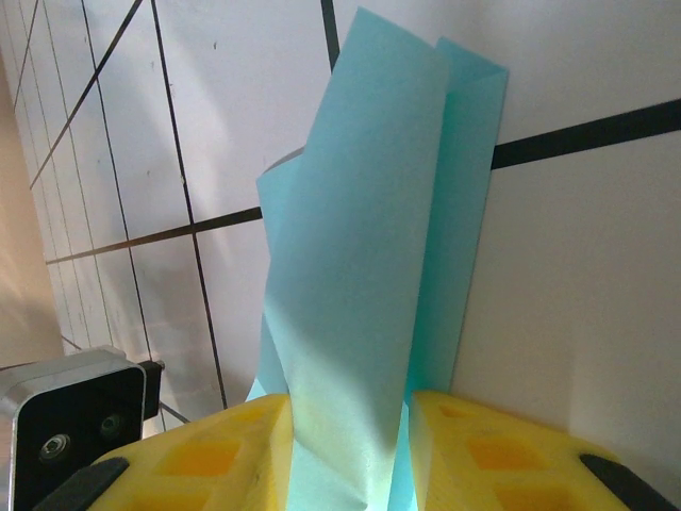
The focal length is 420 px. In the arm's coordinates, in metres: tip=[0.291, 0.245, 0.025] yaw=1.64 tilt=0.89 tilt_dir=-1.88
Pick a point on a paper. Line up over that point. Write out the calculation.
Paper: at (363, 234)
Where the gripper would land: (349, 415)
Error right in the picture ≈ 0.005 m
Error up in the picture ≈ 0.041 m
Picture right, in the arm's axes = (cos(yaw), sin(yaw)) = (cos(1.64), sin(1.64)) = (-0.069, 0.998)
Picture up, in the arm's axes = (-sin(yaw), cos(yaw)) = (-0.998, -0.069)
Move = error right × picture right + error up × picture up = 0.005 × (-0.069, 0.998) + 0.041 × (-0.998, -0.069) = (-0.041, 0.002) m
New position = tip + move = (0.291, 0.245) + (-0.041, 0.002) = (0.250, 0.247) m
Length of the move = √((-0.041)² + 0.002²) = 0.041 m
Lined up to begin with (within 0.02 m)? 0.041 ≥ 0.02, so no
